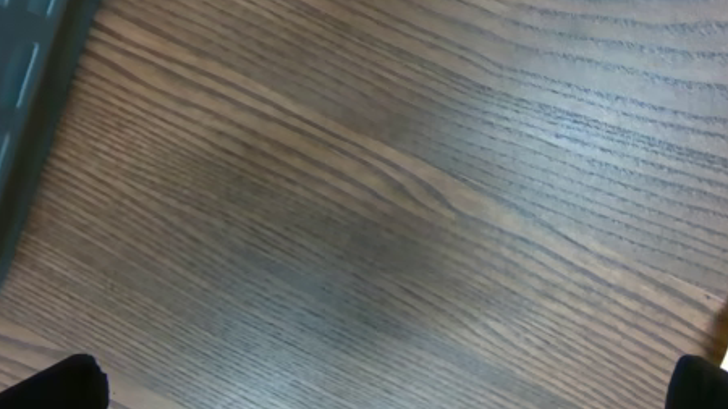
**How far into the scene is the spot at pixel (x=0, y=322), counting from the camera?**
26.7 cm

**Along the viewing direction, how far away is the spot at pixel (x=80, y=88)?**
24.4 cm

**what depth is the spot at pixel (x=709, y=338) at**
23.0 cm

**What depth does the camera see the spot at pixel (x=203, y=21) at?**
23.3 cm

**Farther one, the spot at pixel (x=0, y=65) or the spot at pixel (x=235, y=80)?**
The spot at pixel (x=235, y=80)

